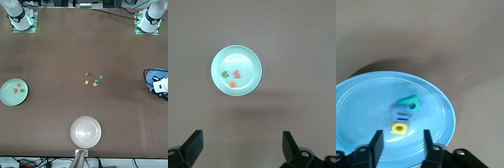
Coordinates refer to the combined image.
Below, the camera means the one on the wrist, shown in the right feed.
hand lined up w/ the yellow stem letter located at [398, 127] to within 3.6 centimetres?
Yes
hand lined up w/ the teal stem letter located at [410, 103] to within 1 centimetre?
No
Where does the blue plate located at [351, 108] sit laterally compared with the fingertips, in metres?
That's 0.076 metres to the left.
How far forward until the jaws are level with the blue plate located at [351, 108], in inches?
Looks like 1.2 inches.
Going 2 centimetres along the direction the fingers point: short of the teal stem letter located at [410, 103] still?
Yes
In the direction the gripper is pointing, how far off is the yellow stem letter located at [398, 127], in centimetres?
5.3 centimetres along the approach axis.
